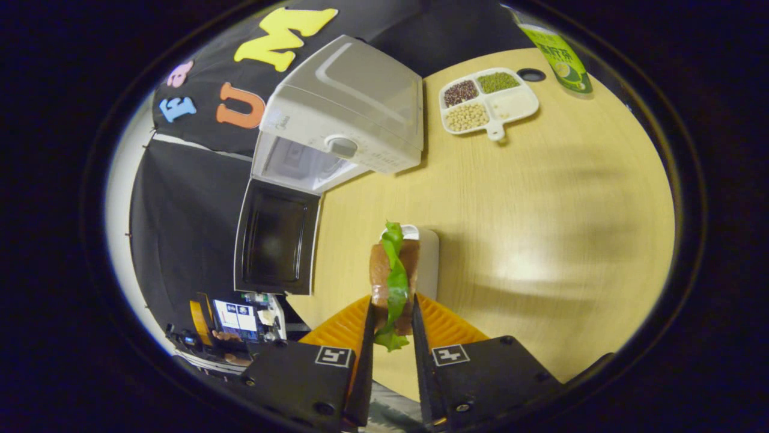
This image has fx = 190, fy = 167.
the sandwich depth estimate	13.3 centimeters
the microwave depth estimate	19.7 centimeters
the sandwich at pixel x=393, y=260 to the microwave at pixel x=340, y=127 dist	17.9 centimeters
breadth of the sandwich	3.2 centimeters
